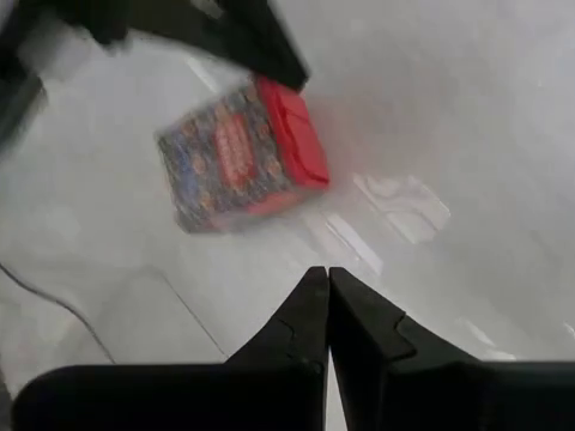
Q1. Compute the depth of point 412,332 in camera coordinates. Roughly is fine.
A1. 7 centimeters

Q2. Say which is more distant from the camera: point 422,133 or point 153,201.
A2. point 153,201

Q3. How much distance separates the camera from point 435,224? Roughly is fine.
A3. 21 centimeters

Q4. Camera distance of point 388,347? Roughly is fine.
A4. 6 centimeters

